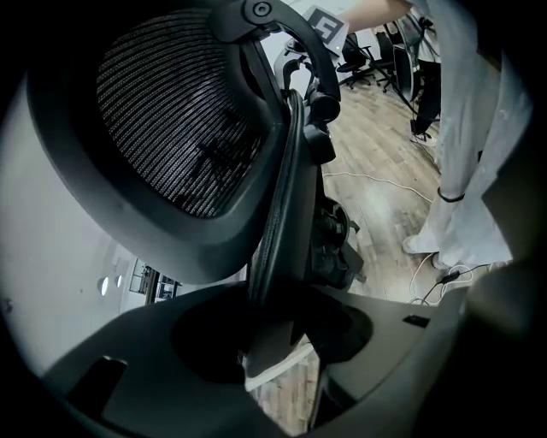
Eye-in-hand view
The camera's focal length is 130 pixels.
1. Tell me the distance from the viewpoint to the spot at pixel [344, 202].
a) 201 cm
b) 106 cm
b
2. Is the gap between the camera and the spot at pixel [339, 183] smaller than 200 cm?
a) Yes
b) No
a
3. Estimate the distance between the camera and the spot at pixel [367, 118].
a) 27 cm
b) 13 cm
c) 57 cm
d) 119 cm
d
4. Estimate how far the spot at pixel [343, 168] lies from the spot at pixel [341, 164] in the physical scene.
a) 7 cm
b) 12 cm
a
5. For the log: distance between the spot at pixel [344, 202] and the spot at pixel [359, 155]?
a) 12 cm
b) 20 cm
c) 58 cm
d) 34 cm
c
